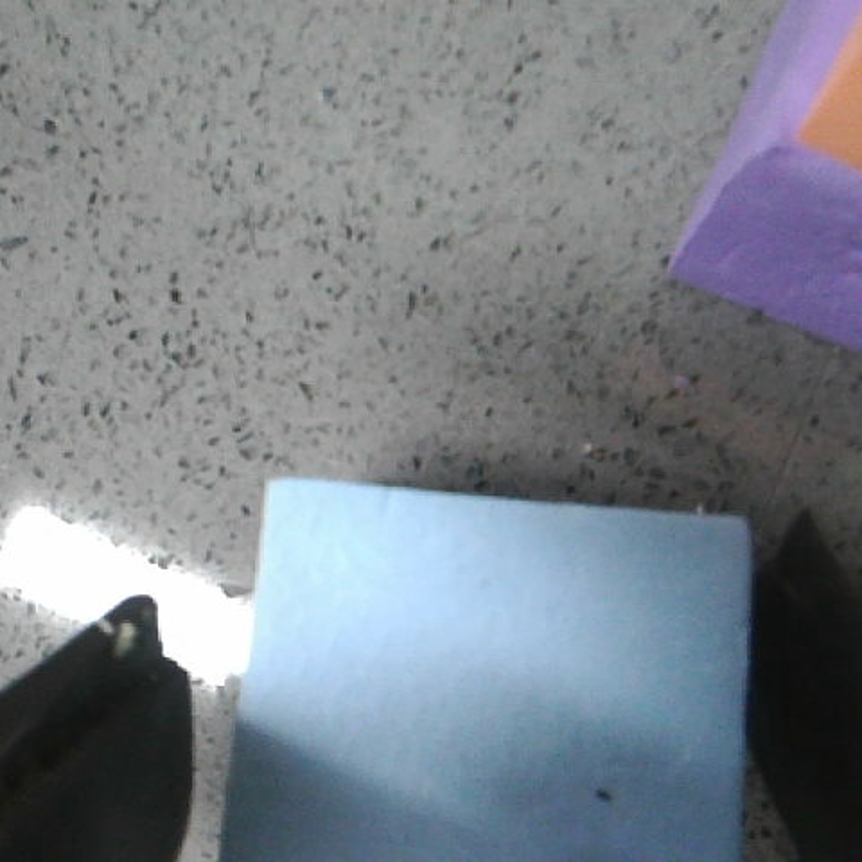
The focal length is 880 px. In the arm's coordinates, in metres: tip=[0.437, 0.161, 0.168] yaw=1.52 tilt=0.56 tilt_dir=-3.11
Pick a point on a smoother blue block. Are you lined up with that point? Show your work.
Smoother blue block: pixel (500, 681)
Spot straight below the gripper: (462, 653)
Offset right in the image ≈ 0.005 m
Offset up in the image ≈ -0.003 m
Image right, in the arm's axes = (cos(yaw), sin(yaw)) = (cos(1.52), sin(1.52)) = (0.051, 0.999)
Image up, in the arm's axes = (-sin(yaw), cos(yaw)) = (-0.999, 0.051)
Move = offset right × image right + offset up × image up = 0.005 × (0.051, 0.999) + (-0.003) × (-0.999, 0.051) = (0.003, 0.005) m
Target = tip + move = (0.437, 0.161) + (0.003, 0.005) = (0.440, 0.166) m
Distance to move = √(0.003² + 0.005²) = 0.006 m
Lined up (within 0.02 m)? 0.006 < 0.02, so yes
